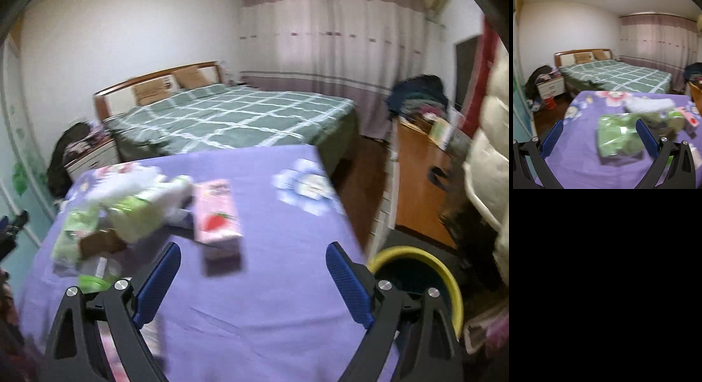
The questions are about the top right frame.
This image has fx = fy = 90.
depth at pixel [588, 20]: 193.1cm
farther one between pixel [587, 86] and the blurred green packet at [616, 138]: pixel [587, 86]
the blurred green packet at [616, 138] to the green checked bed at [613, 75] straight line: 126.2cm
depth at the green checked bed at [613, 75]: 139.0cm
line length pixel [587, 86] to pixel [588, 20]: 220.9cm
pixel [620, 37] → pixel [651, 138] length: 376.5cm
